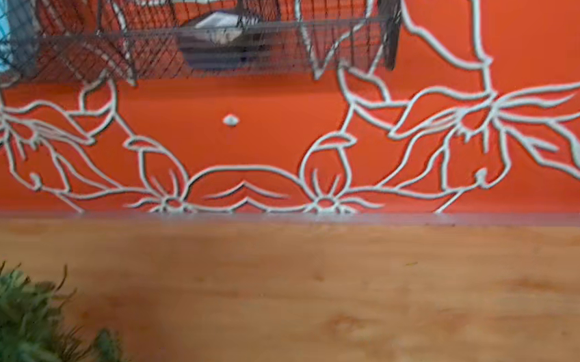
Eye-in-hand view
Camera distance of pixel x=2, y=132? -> Depth: 0.674 m.
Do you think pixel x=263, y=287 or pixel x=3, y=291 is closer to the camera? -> pixel x=3, y=291
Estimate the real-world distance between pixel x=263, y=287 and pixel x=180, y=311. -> It comes to 0.102 m.
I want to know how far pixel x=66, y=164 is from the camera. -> 0.693 m from the camera.
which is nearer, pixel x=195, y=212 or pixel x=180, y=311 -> Should be pixel x=180, y=311.
